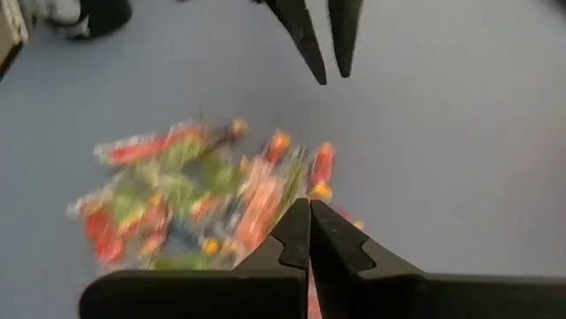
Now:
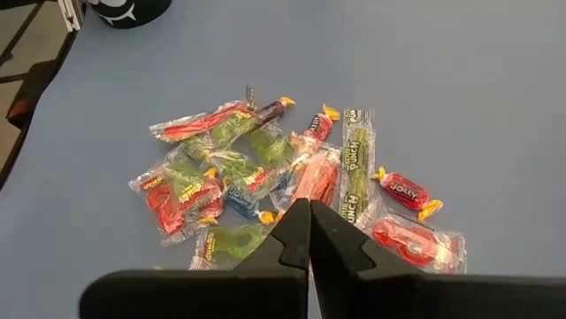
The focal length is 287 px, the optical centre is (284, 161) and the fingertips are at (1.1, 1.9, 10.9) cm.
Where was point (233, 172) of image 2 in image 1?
[178, 199]
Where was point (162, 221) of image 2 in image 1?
[99, 250]
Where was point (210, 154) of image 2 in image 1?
[156, 180]
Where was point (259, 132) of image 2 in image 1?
[209, 157]
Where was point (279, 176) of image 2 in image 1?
[226, 203]
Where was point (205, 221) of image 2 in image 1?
[146, 250]
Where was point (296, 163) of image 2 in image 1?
[245, 189]
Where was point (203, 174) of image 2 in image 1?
[148, 200]
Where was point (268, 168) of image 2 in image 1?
[215, 195]
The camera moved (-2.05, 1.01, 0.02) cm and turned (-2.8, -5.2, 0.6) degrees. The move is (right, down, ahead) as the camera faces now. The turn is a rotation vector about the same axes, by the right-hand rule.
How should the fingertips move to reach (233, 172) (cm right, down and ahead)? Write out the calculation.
Same point in image 1: (178, 199)
Lens distortion: small
Without the rotation = (178, 199) rotated by (2.8, 5.2, -0.6) degrees = (208, 185)
Parallax in x = 208 - 233 = -25 px
Pixels from centre = 208 - 284 = -76 px
Depth = (focal length × move right - pixels from centre × move ahead) / parallax = (287 × (-2.05) - (-76) × 0.02) / (-25) = (-588.35 - (-1.52)) / (-25) = -586.83 / (-25) = 23.5 cm
Right of the camera = (x - centre x) × depth / focal length = (233 - 284) × 23.5 / 287 = -4.2 cm
Down from the camera = (y - centre y) × depth / focal length = (172 - 161) × 23.5 / 287 = 0.9 cm
Offset = (right, down, depth) - fingertips = (-4.2, 0.9, 23.5) - (1.1, 1.9, 10.9) = (-5.3, -1.0, 12.6) cm
Would closing now pinch that exact spot? no
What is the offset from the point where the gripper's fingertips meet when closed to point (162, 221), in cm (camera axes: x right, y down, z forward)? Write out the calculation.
Same point in image 1: (99, 250)
Lens distortion: small
Without the rotation = (99, 250) rotated by (2.8, 5.2, -0.6) degrees = (137, 232)
Parallax in x = 137 - 162 = -25 px
Pixels from centre = 137 - 284 = -147 px
Depth = (focal length × move right - pixels from centre × move ahead) / parallax = (287 × (-2.05) - (-147) × 0.02) / (-25) = (-588.35 - (-2.94)) / (-25) = -585.41 / (-25) = 23.4 cm
Right of the camera ≈ -10.1 cm
Down from the camera ≈ 4.9 cm
Offset = (right, down, depth) - fingertips = (-10.1, 4.9, 23.4) - (1.1, 1.9, 10.9) = (-11.2, 3.0, 12.5) cm
Would closing now pinch that exact spot? no
